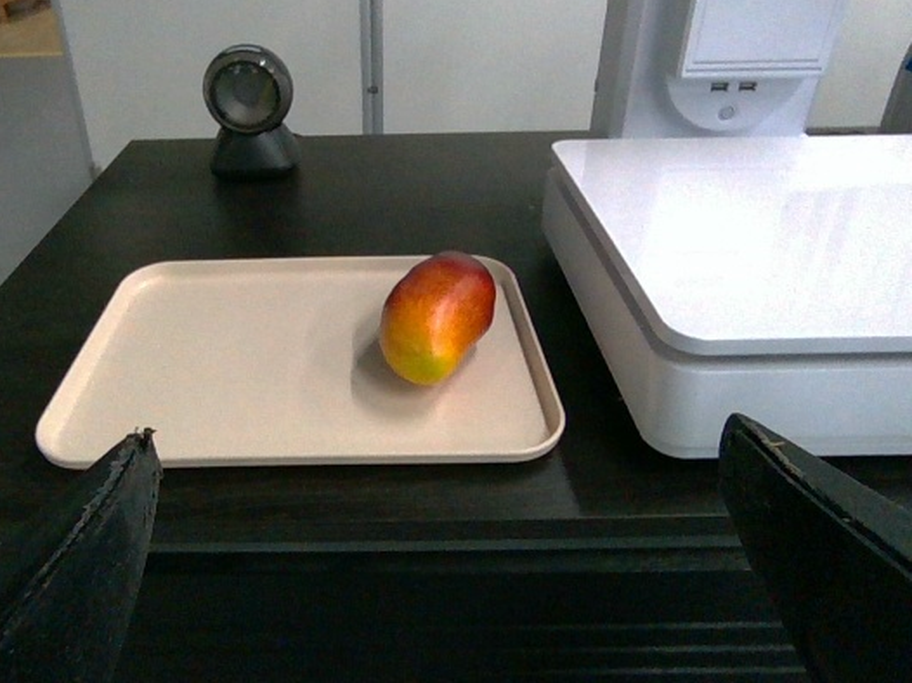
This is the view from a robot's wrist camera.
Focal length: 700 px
The beige tray sits on which side of the fingers, left or right? Answer: Left
What distance is the mango from the robot's fingertips? Answer: 0.324 m
How deep is the beige tray relative to the fingertips, in the gripper's pointing direction? Answer: 0.301 m
